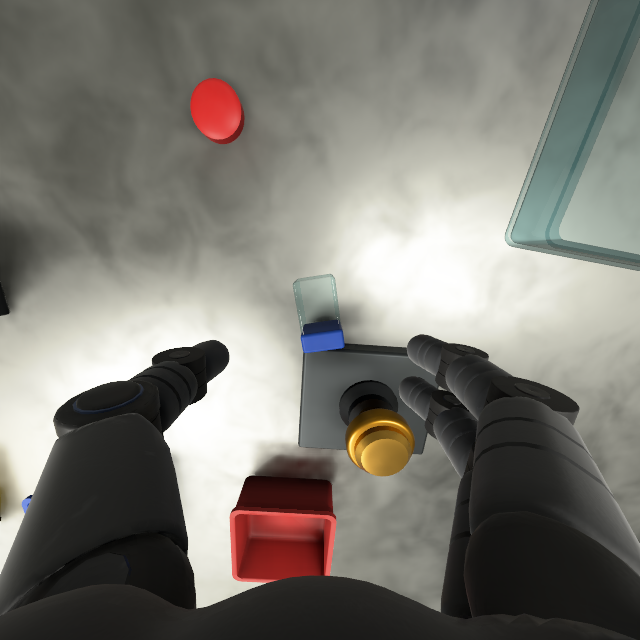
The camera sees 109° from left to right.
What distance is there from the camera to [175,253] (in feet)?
0.703

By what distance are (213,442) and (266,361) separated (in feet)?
0.421

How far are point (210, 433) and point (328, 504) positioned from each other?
0.159 m

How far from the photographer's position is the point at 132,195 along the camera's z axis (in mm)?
201

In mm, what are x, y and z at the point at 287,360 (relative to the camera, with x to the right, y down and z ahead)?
(-35, 44, 243)

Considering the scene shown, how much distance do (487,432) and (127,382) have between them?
122mm

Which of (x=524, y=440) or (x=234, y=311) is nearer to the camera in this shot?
(x=524, y=440)

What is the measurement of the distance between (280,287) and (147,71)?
196mm

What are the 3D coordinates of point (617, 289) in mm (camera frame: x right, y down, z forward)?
(293, -30, 222)

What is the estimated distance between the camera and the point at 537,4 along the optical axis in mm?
167

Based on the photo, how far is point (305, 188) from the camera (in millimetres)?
199

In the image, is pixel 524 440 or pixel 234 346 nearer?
pixel 524 440

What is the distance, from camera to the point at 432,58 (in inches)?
6.90

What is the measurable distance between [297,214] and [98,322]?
0.232 metres

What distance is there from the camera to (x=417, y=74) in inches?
7.00

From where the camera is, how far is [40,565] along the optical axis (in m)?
0.037

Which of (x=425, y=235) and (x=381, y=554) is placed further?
(x=381, y=554)

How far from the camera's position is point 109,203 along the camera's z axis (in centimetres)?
20.3

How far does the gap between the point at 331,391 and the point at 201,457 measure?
0.192 metres

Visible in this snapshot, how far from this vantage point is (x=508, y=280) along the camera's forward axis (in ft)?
0.722

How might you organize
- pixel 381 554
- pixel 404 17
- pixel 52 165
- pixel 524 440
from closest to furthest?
1. pixel 524 440
2. pixel 404 17
3. pixel 52 165
4. pixel 381 554

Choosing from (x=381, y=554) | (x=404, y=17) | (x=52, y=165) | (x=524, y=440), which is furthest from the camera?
(x=381, y=554)

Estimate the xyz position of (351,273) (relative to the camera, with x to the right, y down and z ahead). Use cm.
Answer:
(3.1, -4.5, 21.9)
